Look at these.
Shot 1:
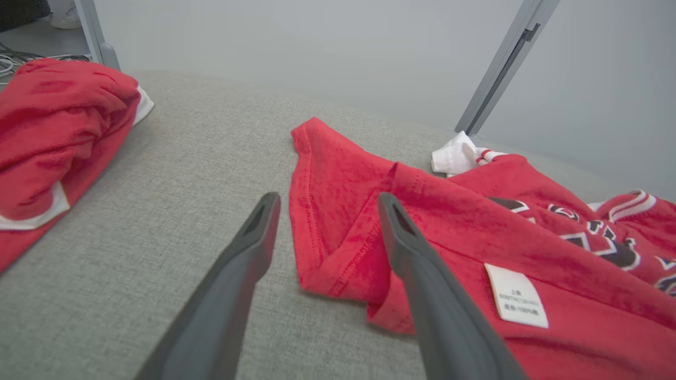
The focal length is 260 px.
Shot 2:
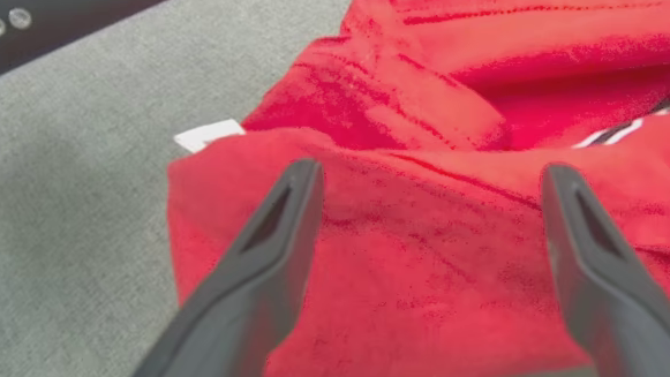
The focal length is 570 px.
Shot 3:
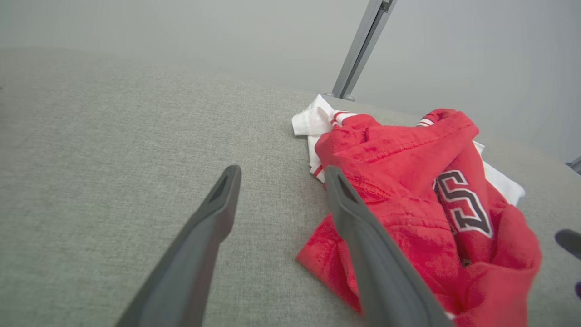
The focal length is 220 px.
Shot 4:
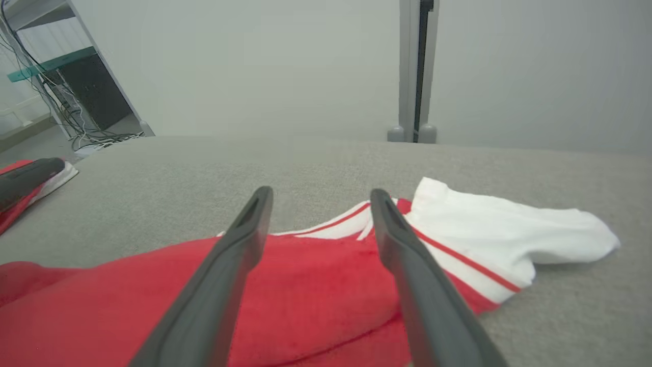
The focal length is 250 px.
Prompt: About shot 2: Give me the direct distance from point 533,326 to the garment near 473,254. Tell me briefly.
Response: Just about 21 mm.

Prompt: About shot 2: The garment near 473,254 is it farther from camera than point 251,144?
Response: No

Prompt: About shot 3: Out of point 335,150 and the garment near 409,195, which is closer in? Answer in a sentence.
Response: The closer one is the garment near 409,195.

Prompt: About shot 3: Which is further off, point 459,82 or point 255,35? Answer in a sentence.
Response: Point 459,82 lies farther out.

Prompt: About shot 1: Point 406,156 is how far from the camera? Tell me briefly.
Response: Somewhere near 274 mm.

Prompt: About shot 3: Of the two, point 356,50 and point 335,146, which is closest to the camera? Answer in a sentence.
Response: Pretty sure it's point 335,146.

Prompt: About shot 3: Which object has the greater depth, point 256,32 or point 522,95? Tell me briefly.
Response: Point 522,95.

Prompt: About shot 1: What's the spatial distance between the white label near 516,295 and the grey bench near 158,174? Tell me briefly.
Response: 250 mm

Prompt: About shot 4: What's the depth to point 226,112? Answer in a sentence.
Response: The camera is 767 mm from point 226,112.

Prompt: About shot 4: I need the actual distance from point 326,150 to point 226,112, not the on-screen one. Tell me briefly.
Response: Roughly 562 mm in a straight line.

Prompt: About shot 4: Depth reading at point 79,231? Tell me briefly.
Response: Maybe 265 mm.

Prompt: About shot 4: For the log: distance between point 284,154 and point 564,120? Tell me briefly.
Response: Estimated: 542 mm.

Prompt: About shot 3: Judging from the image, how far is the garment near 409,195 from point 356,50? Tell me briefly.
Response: Straight line: 548 mm.

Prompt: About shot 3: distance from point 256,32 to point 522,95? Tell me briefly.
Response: Roughly 828 mm.

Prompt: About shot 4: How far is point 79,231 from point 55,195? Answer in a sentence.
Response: They're about 160 mm apart.

